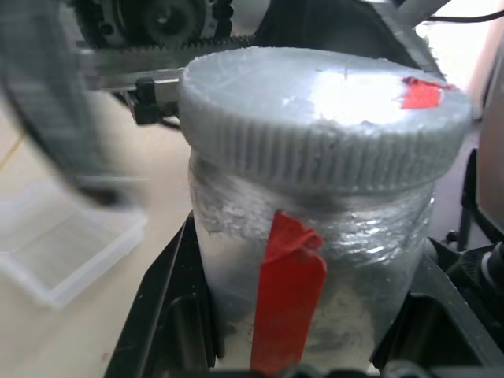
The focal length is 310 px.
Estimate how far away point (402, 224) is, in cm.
5.5
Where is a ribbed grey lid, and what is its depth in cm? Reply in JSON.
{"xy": [339, 137], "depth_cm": 4.8}
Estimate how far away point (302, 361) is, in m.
0.06
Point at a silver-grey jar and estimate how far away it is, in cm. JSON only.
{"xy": [302, 133], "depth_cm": 4.9}
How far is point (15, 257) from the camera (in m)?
0.27
